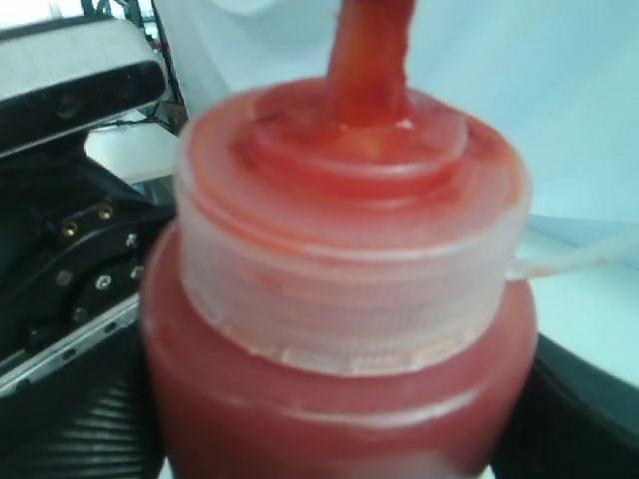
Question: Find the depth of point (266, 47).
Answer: 78.6 cm.

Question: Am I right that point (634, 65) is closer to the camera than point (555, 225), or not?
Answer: Yes.

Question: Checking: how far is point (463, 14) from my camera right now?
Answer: 71.4 cm.

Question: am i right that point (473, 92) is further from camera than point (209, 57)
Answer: No.

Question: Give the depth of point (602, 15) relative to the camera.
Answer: 54.9 cm.

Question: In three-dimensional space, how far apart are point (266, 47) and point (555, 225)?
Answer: 53.6 cm.

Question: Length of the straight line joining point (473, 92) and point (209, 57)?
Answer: 44.9 cm.

